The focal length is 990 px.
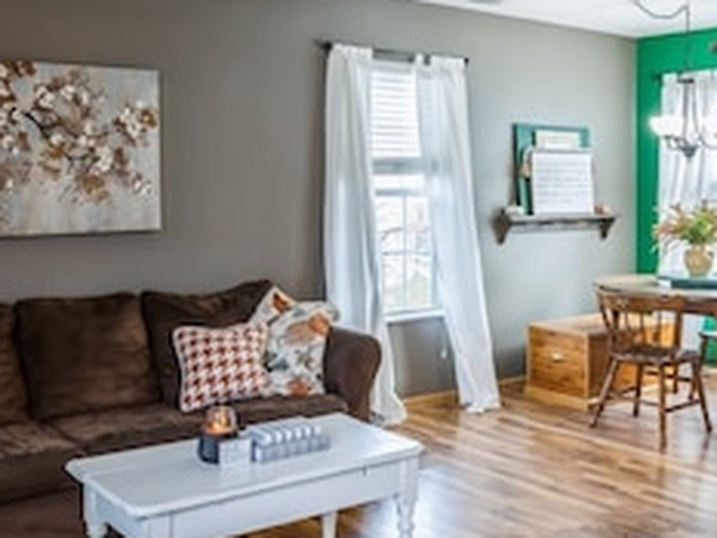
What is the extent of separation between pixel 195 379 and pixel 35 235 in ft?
3.28

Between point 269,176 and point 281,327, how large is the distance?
1.06 metres

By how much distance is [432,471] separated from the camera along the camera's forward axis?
4777 millimetres

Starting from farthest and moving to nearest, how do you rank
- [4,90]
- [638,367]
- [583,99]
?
[583,99] → [638,367] → [4,90]

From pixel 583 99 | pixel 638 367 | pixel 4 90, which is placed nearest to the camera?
pixel 4 90

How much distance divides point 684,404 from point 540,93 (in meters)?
2.32

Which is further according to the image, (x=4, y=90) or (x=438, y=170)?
(x=438, y=170)

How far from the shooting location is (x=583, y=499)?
4377 millimetres

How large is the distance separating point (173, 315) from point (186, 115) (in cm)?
105

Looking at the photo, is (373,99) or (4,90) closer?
(4,90)

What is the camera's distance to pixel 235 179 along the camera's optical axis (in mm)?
5193

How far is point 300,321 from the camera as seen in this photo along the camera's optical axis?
464 cm

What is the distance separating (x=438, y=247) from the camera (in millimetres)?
6107

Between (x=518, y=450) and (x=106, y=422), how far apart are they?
2199 millimetres

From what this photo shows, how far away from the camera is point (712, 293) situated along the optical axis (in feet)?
17.8

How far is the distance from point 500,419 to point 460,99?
6.44 ft

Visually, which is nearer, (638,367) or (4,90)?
(4,90)

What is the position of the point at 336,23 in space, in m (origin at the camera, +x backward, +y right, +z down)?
(-5.58, -0.12, -1.42)

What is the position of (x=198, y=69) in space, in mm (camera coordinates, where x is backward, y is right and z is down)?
(-5008, -820, -1031)

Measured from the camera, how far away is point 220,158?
202 inches

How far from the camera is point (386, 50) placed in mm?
5806

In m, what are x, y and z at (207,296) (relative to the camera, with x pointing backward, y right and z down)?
(-4.89, -0.75, 0.13)

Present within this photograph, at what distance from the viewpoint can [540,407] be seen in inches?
242
